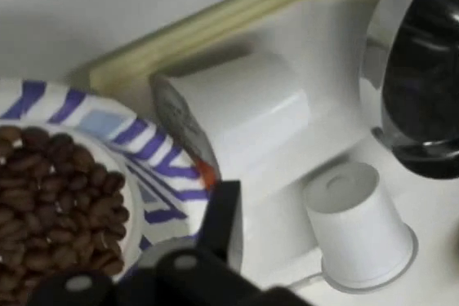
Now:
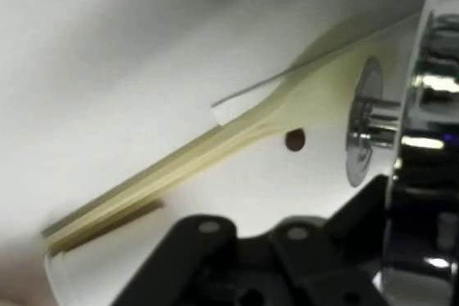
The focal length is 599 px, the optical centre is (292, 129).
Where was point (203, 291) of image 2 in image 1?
on the gripper
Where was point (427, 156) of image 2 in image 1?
moved
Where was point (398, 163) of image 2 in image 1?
moved
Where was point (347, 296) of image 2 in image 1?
on the gripper
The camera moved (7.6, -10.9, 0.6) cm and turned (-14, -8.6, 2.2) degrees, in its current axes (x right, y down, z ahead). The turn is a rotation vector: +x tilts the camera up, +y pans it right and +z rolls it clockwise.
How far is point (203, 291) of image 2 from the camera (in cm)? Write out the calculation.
Same point in image 1: it moves with the camera, so can't triangulate
Estimated depth ≈ 10.6 cm
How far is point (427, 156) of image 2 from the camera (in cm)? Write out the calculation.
Same point in image 1: it moved, so can't triangulate
Estimated depth ≈ 12.9 cm
